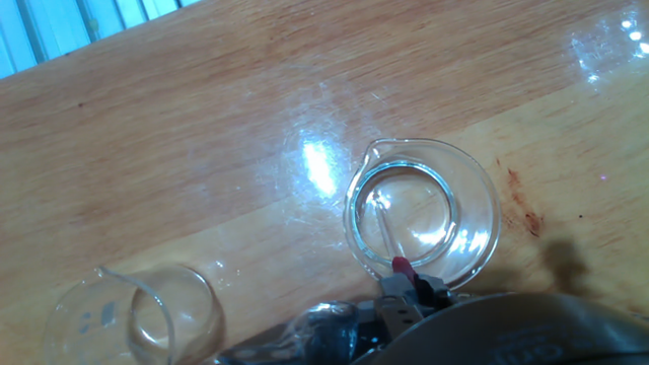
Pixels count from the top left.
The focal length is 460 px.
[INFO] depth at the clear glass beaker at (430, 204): 13 in
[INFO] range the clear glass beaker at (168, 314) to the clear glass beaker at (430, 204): 8 in
